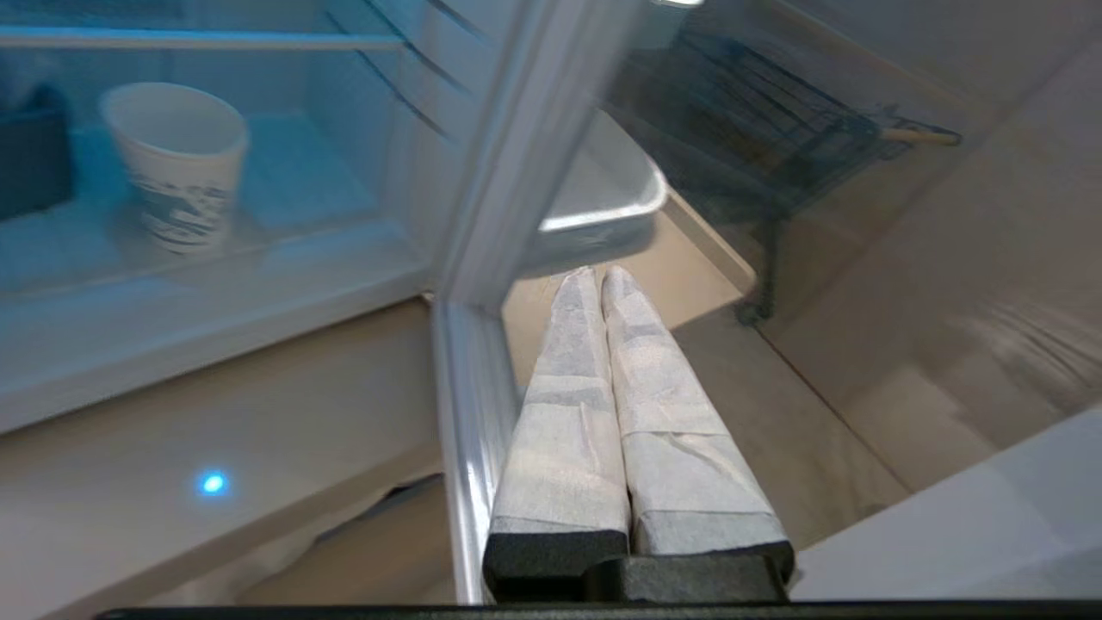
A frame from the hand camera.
Planning a pinch grasp on the cup: how wide is it? (in inches) Round it. Just the number.
=> 3
Based on this photo, what's the distance between the dark container and the door? (in inches) Round it. Just the number.
=> 13
What distance separates the dark container from the camera? (in inches) Round it. Just the number.
=> 15
